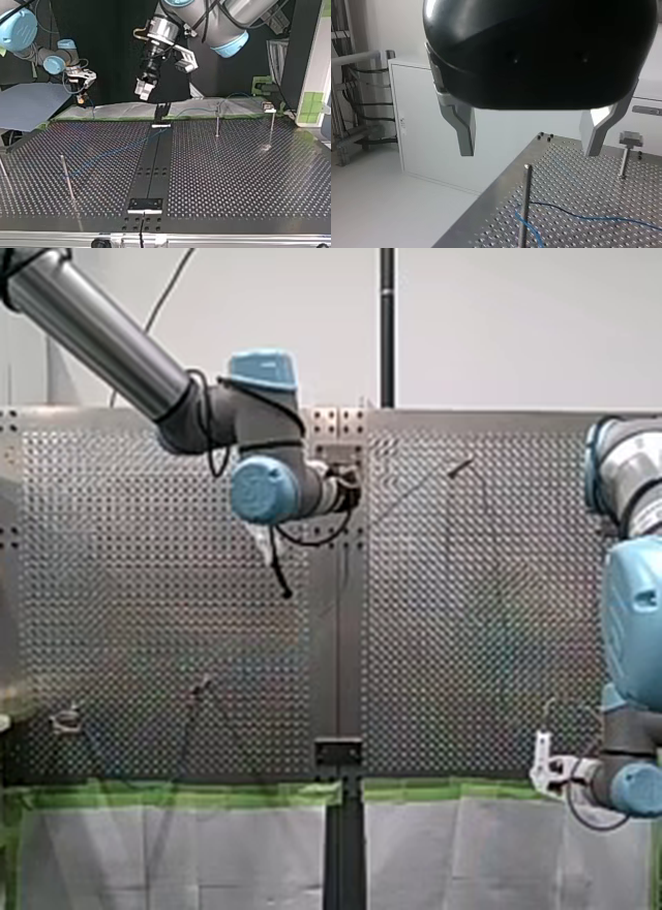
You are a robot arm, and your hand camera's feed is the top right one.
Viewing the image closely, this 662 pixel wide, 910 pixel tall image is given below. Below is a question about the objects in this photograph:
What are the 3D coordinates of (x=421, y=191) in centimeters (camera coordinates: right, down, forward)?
(-42.7, 38.6, 179.5)

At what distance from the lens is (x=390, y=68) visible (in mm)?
1715

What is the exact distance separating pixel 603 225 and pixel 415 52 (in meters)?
1.62

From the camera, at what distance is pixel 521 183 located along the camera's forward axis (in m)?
0.68

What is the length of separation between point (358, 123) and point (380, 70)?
40.2cm

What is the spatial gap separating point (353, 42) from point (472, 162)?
106.9cm

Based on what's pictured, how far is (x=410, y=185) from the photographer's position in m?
1.85

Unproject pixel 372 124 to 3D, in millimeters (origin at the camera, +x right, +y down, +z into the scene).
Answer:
(-844, 4, 2185)

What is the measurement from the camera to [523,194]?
0.45 metres

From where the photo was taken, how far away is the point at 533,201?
621 millimetres

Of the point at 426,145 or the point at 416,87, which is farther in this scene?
the point at 426,145

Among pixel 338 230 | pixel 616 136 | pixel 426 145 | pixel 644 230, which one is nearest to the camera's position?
pixel 644 230

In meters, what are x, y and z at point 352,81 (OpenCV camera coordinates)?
(-0.892, -0.258, 1.991)

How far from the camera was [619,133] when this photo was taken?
1.28 m

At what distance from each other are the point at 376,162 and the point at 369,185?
0.872 feet

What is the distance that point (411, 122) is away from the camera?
1789mm

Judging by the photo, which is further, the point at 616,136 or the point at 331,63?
the point at 331,63

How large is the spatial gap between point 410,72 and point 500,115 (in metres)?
0.55

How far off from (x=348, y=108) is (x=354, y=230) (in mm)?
927

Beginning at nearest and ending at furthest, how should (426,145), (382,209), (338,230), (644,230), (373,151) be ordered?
(644,230) → (338,230) → (382,209) → (426,145) → (373,151)

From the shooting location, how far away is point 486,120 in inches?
61.26

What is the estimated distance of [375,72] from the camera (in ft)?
6.65

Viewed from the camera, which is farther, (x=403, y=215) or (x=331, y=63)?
(x=331, y=63)
